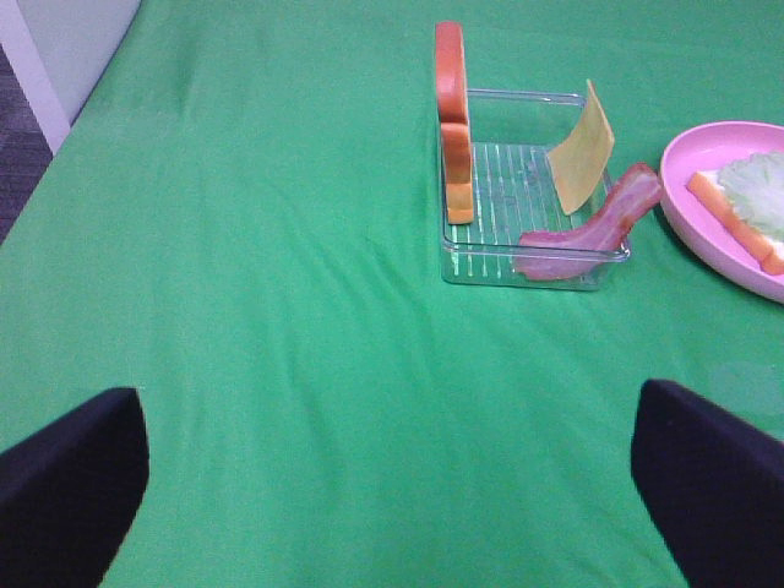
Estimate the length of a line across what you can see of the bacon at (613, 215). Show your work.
True span ~ 11.2 cm
Edges: (523, 272), (662, 185)
Span in the image = sqrt((662 - 523)**2 + (272 - 185)**2) = 164 px
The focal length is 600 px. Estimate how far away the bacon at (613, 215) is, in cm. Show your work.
Distance from the camera = focal length * true span / span in the image = 600 * 11.2 / 164 = 41.0 cm
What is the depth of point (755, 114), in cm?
62.7
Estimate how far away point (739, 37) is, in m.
0.73
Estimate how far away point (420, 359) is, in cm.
41.8
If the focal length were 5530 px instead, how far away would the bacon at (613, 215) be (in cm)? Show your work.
Distance from the camera = focal length * true span / span in the image = 5530 * 11.2 / 164 = 377.7 cm
